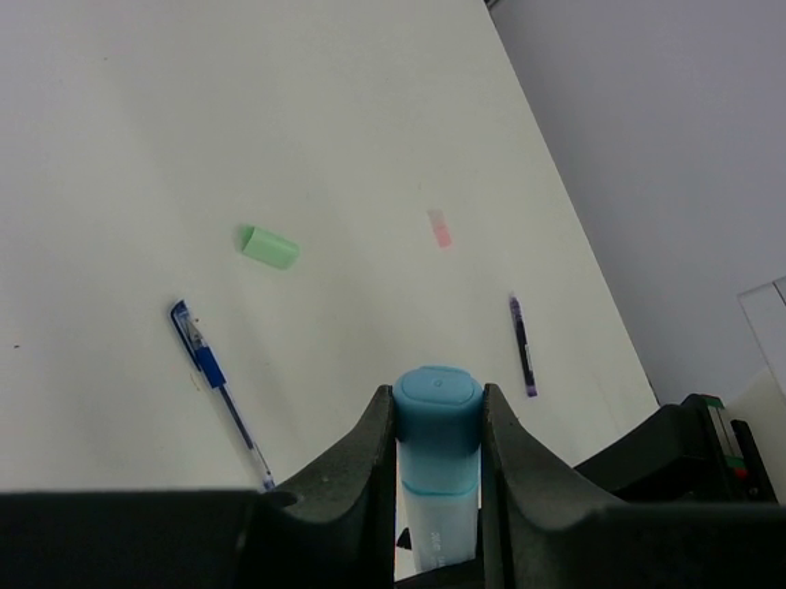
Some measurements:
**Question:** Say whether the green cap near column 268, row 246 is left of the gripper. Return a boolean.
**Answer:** True

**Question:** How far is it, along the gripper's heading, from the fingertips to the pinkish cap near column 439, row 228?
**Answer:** Around 14.6 in

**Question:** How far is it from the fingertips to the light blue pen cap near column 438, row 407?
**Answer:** Around 0.6 in

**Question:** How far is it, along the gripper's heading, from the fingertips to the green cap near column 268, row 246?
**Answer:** Around 9.3 in

